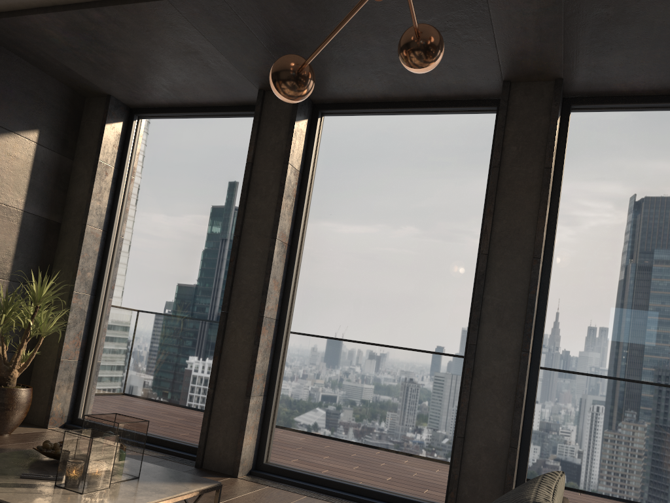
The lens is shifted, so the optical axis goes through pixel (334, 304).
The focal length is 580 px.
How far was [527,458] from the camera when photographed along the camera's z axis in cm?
379

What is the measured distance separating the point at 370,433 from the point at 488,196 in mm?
1870

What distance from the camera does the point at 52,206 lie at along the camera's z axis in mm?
5170

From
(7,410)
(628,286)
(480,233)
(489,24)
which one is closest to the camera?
(489,24)

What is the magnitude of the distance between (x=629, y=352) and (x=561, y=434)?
2.24 feet

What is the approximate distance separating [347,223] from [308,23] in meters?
1.48

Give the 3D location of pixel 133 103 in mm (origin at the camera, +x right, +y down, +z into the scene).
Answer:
(-1863, -1856, 5350)

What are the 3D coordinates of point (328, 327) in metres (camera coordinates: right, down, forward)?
(-0.05, 0.18, 4.47)

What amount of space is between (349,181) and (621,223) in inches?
77.9

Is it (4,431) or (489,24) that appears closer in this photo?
(489,24)

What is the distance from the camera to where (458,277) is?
4155 mm

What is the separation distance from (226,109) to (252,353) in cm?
221

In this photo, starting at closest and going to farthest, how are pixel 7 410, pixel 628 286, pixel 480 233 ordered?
pixel 628 286
pixel 480 233
pixel 7 410

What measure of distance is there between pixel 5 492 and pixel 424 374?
2.75 meters

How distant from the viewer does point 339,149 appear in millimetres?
4641

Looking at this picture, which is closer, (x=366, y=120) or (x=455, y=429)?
(x=455, y=429)

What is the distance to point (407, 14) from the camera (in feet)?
11.0

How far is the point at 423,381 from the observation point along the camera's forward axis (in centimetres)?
415

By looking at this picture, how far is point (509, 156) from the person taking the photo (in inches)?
152

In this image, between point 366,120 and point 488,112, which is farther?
point 366,120

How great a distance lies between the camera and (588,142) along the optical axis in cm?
395

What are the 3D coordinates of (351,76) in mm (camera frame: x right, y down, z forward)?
(121, -1651, 4197)

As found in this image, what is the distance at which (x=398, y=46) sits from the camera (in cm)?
239
